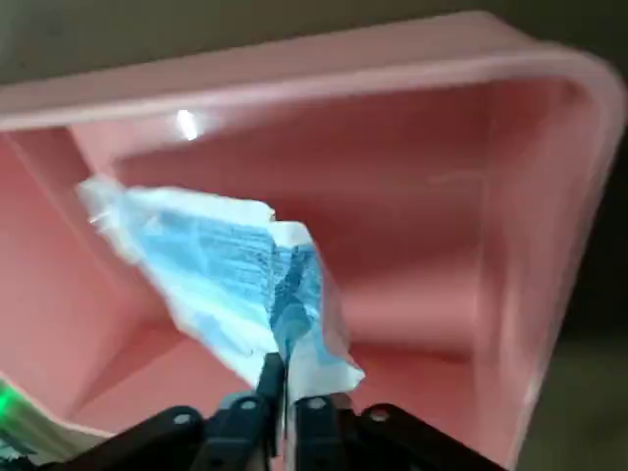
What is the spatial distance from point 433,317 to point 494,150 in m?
0.124

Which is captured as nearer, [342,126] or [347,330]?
[342,126]

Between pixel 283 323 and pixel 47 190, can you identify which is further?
pixel 47 190

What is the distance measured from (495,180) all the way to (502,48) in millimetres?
118

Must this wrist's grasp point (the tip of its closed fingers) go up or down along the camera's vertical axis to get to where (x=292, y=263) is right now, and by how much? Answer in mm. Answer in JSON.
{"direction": "up", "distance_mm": 45}

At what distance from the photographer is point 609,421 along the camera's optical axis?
0.896 ft

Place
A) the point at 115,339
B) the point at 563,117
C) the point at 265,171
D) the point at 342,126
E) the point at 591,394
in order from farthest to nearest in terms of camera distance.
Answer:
1. the point at 115,339
2. the point at 591,394
3. the point at 265,171
4. the point at 342,126
5. the point at 563,117

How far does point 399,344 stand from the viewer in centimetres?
28.0

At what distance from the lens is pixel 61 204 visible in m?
0.282

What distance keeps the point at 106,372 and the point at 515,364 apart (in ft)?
1.071

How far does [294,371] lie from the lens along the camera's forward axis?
131 millimetres

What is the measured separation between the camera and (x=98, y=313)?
1.071 ft

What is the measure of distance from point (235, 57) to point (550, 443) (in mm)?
368

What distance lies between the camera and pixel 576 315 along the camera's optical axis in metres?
0.222

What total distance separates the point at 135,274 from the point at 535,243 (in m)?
0.296

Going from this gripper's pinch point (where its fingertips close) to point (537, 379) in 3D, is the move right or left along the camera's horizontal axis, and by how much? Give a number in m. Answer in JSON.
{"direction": "right", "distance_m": 0.078}

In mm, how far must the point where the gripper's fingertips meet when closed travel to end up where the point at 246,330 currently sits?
40

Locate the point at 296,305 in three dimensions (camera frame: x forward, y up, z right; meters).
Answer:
(0.147, -0.026, -0.007)

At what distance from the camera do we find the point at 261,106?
7.48 inches

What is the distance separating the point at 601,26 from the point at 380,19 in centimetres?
8.0

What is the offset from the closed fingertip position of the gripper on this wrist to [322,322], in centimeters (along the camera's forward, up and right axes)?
(-0.8, 2.2, 1.1)

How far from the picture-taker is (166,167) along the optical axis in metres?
0.232

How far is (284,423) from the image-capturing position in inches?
4.89

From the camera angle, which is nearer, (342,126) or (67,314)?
(342,126)

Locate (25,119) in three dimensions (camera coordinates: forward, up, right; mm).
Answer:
(107, 33, -82)

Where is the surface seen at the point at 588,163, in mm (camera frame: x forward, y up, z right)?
(74, 15, 54)

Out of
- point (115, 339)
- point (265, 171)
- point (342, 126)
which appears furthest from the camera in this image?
point (115, 339)
